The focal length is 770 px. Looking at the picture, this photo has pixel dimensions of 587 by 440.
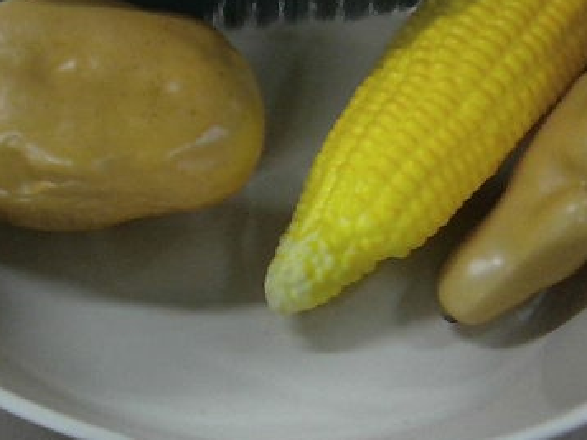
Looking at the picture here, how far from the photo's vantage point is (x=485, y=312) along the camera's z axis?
0.707 ft

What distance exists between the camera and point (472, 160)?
20.7 centimetres

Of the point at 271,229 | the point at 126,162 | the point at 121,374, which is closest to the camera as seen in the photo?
the point at 126,162

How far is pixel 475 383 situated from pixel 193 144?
10.1cm

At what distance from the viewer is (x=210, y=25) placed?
0.205 meters

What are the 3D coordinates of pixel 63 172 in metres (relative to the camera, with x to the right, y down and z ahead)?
(-0.056, -0.012, 0.182)

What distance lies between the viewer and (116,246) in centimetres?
21.9

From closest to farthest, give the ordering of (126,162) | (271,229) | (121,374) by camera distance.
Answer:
(126,162), (121,374), (271,229)

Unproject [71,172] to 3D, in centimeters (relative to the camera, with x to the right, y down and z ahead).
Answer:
(-5.4, -1.2, 18.3)

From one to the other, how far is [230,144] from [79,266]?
0.059 meters

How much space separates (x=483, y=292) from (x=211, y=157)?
0.269 feet

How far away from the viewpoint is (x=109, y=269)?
0.216 m

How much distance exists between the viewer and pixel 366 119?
20.8 centimetres

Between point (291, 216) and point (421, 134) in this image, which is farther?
point (291, 216)

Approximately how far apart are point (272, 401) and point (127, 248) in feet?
0.194

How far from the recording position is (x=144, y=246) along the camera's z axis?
0.220 meters

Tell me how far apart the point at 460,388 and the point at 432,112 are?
0.075m

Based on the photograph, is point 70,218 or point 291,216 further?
point 291,216

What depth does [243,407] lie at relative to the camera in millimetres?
207

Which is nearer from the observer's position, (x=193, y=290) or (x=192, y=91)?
(x=192, y=91)

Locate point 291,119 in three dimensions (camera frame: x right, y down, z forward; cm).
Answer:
(-0.1, -3.2, 24.1)

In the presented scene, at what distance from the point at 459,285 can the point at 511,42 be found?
6.7 centimetres

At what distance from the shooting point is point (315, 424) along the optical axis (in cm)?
20.7
